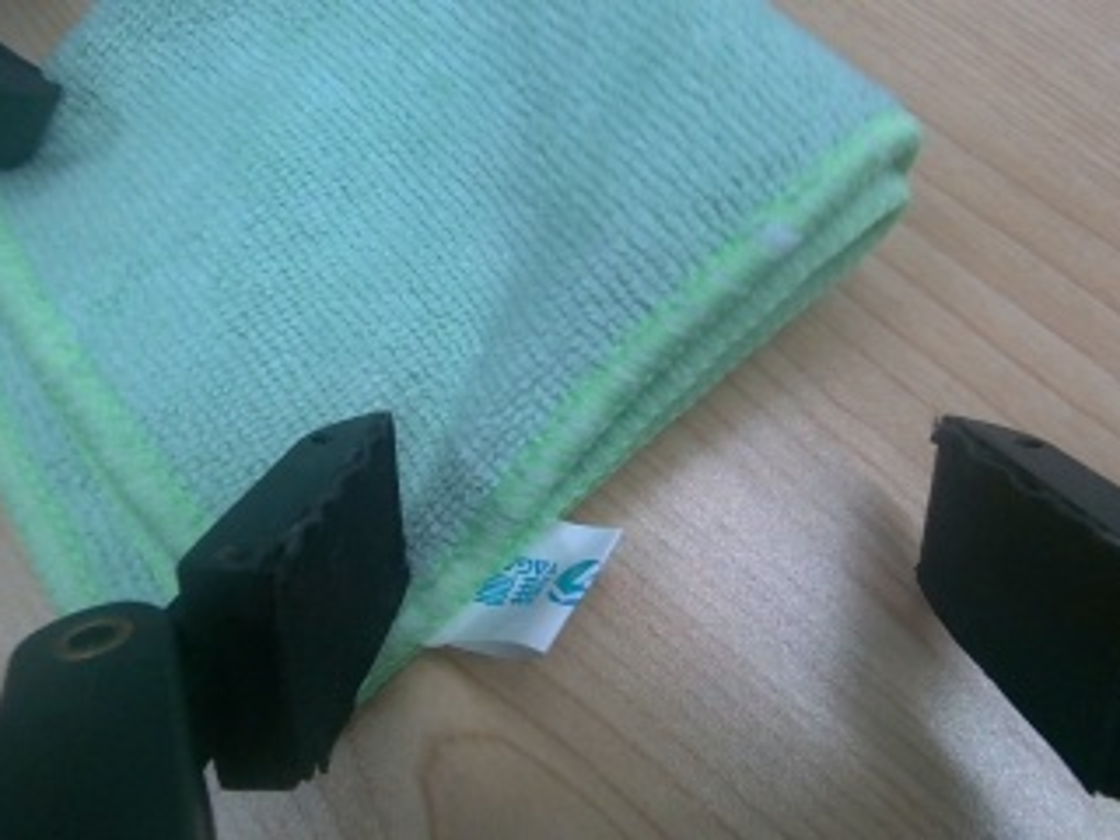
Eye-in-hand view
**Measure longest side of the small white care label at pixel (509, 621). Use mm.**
22 mm

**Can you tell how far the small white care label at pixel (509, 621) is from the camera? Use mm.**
94 mm

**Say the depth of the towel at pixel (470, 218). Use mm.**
102 mm

